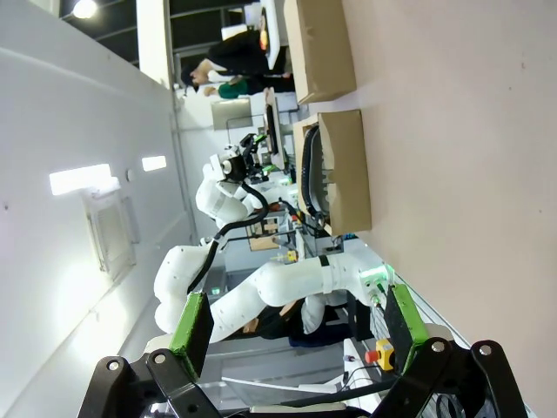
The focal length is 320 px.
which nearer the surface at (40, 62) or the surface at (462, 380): The surface at (462, 380)
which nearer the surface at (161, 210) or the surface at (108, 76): The surface at (108, 76)
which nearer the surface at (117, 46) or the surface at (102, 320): The surface at (102, 320)
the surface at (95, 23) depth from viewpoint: 4.33 m
